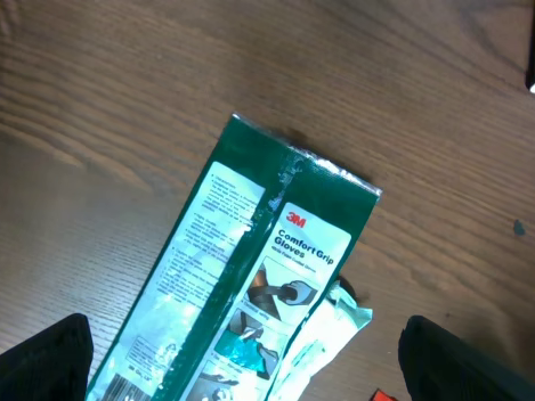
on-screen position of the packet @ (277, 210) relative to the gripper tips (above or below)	above
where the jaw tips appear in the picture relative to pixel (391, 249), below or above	below
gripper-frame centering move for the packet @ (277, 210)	right: 1.1 in, down: 2.5 in
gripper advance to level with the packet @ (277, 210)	7.7 in
